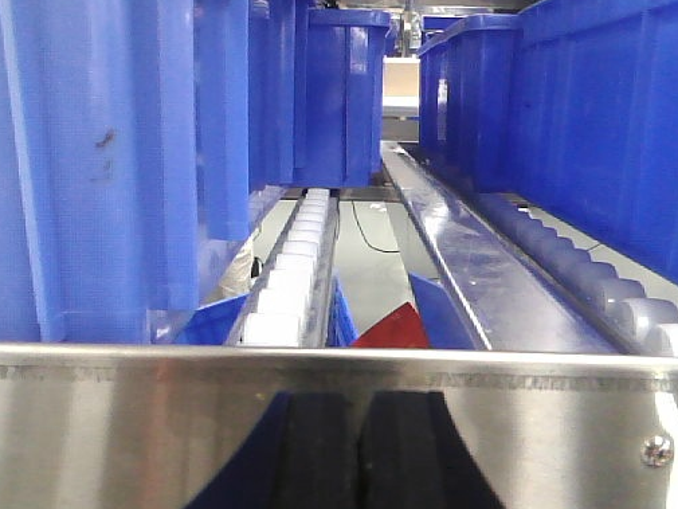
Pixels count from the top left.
(1) Report the point-to-point distance between pixel 95,388 and pixel 200,478. [centimetres] Format: JSON
Solution: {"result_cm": 4.1}
(2) So is pixel 70,347 further from the camera than 45cm, would you say? Format: JSON
Solution: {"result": false}
(3) How much farther from the camera is pixel 215,30 than pixel 95,388, in centimetres? Format: JSON
Solution: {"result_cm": 10.6}
(4) Figure out whether pixel 526,31 or pixel 227,364 is nearer the camera. Format: JSON
Solution: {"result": "pixel 227,364"}
(5) Depth to pixel 101,49, please. [centimetres] Format: JSON
Solution: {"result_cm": 20.1}
